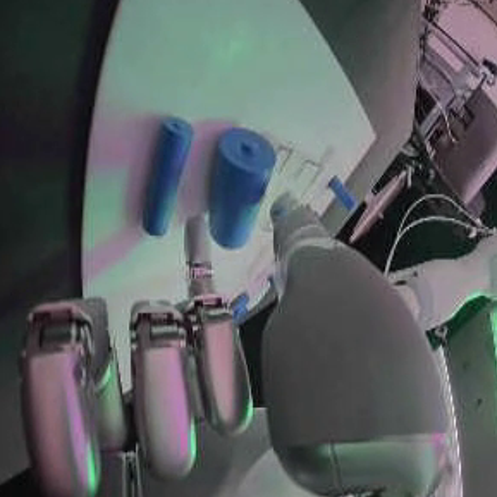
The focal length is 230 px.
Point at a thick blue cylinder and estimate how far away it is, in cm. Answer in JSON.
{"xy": [239, 188], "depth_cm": 12.2}
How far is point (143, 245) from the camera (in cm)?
13.8
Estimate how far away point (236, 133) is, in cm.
12.4
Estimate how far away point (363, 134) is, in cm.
28.6
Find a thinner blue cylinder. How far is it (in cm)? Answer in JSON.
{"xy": [167, 174], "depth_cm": 9.7}
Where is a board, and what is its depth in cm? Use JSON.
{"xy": [174, 54], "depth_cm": 7.4}
